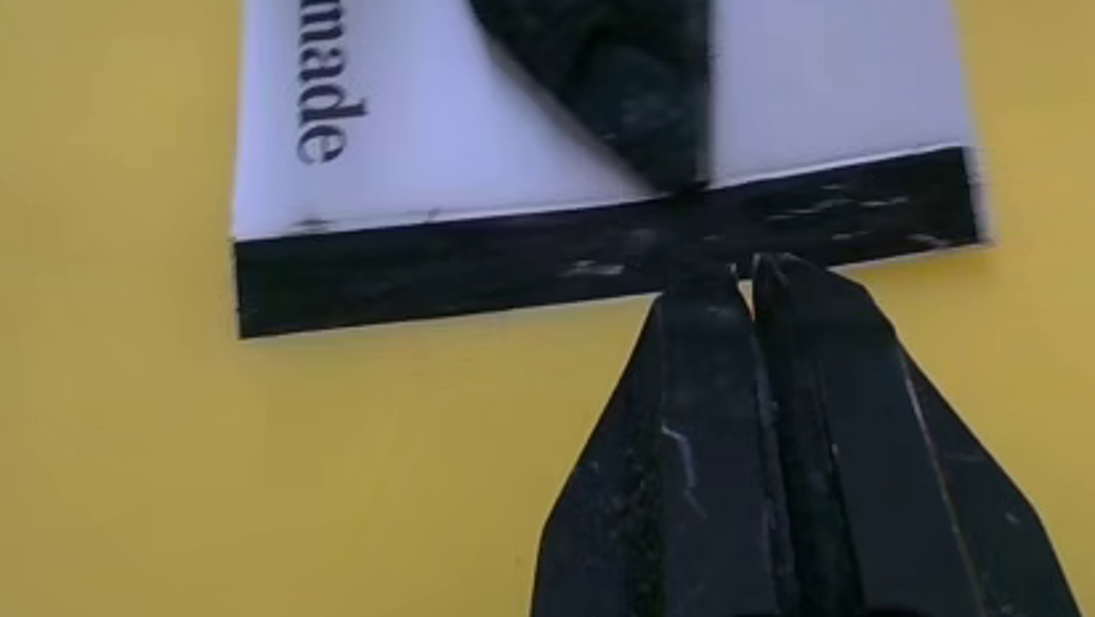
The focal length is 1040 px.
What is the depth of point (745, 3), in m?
0.117
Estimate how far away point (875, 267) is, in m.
0.107
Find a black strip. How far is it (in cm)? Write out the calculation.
Location: (907, 203)
Endpoints: (241, 294), (973, 197)
Apparent size = sqrt((973 - 241)^2 + (294 - 197)^2) = 738 px
Physical size ≈ 8.0 cm
Depth = focal length * physical size / apparent size = 1040 * 8.0 / 738 = 11.3 cm
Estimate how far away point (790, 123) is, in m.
0.114
